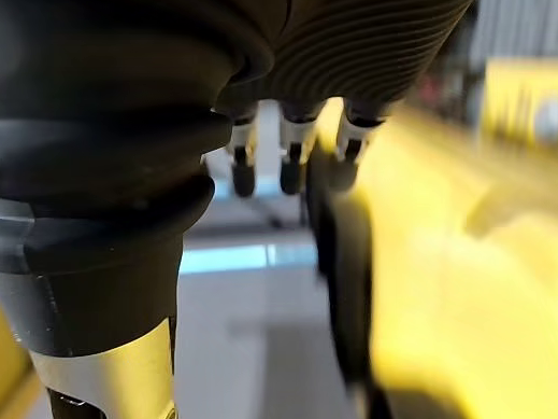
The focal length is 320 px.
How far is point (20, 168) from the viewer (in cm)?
4.4

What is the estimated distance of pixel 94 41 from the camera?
0.041m

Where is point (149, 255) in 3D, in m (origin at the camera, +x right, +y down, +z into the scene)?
(-0.025, 0.009, 0.062)

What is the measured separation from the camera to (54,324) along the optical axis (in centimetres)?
6.0

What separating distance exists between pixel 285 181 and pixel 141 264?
0.135 meters

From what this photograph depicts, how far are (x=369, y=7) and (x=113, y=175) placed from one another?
6.2cm

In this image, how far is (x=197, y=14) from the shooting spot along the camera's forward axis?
0.049 meters

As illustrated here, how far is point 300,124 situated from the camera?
6.07 inches

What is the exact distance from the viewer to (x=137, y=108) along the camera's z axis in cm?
4.9

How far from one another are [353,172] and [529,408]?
18.6 cm

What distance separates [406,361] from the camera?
24.4cm

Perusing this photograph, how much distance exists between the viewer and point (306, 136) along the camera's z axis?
0.164m

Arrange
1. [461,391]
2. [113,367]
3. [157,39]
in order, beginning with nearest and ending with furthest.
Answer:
[157,39] → [113,367] → [461,391]

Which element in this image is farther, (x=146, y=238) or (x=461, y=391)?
(x=461, y=391)

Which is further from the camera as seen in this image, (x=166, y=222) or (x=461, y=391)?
(x=461, y=391)

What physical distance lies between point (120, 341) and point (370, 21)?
3.52 inches

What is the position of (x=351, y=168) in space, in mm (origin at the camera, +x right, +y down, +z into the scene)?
(35, -19, 161)
